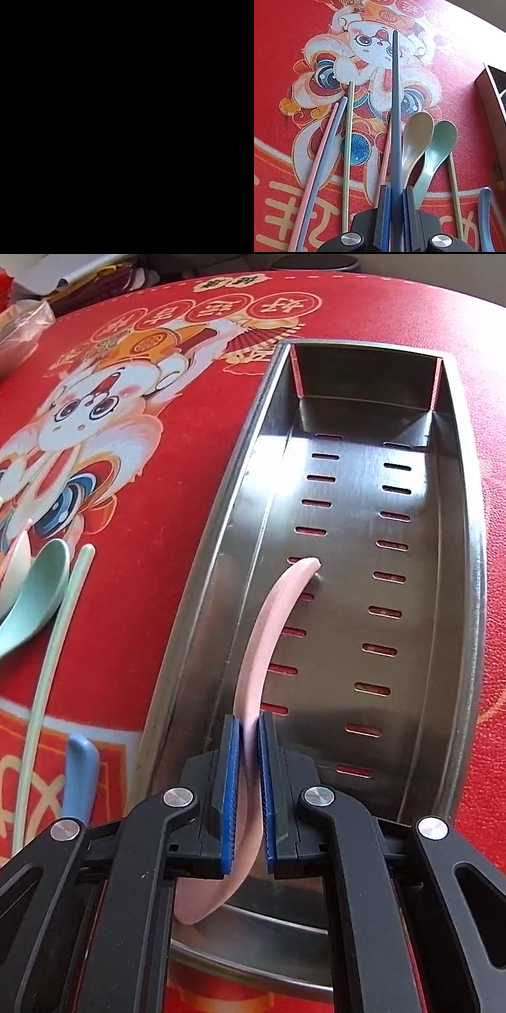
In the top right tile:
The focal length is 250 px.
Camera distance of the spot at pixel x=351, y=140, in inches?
10.8 in
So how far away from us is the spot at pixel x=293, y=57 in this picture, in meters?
0.312 m
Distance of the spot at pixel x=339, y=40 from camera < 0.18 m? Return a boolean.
False
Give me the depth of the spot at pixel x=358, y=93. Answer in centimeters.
31.6 cm
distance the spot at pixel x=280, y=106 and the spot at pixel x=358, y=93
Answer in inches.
4.0 in
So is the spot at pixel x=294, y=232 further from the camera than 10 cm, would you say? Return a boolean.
True
